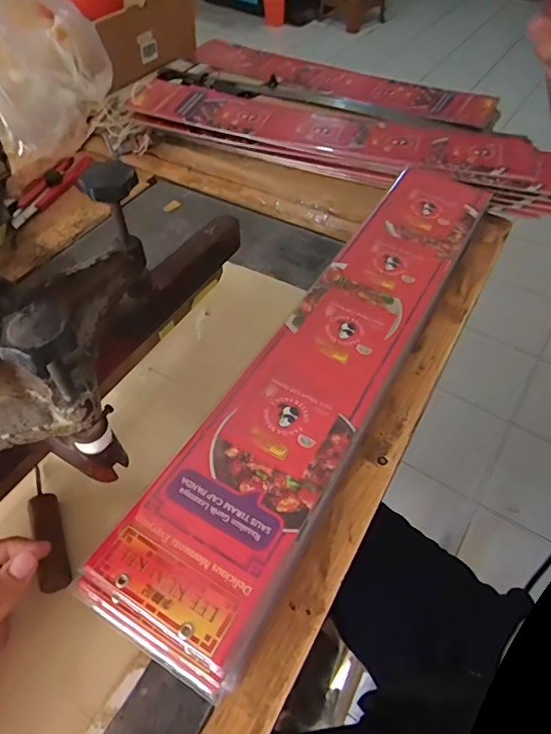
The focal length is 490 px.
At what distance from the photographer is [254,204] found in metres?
0.634

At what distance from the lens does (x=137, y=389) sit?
0.437 meters

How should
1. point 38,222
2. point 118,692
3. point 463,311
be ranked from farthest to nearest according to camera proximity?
point 38,222
point 463,311
point 118,692

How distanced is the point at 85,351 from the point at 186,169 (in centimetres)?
45.6

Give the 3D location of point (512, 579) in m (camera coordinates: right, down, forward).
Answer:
(0.665, 0.598, 1.373)

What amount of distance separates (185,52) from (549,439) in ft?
4.829

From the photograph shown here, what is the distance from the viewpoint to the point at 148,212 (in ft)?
2.010

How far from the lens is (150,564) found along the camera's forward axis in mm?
310

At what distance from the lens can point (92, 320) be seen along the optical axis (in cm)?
31.9

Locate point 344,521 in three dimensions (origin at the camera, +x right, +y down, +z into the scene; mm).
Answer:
(52, 117, 371)

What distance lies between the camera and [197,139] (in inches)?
27.13

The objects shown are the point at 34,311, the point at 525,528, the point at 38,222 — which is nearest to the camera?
the point at 34,311

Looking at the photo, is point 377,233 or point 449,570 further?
point 449,570

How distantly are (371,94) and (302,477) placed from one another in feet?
2.448

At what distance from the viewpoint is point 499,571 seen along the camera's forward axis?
138.2 cm

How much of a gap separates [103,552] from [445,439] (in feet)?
4.463

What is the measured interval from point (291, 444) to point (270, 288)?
0.211m

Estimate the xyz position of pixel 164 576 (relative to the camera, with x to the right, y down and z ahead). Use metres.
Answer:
(-0.070, 0.131, 0.305)

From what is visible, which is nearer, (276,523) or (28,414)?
(28,414)

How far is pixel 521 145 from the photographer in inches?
27.18

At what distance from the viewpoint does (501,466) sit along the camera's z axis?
152.0 centimetres

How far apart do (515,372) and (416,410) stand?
1.399 m
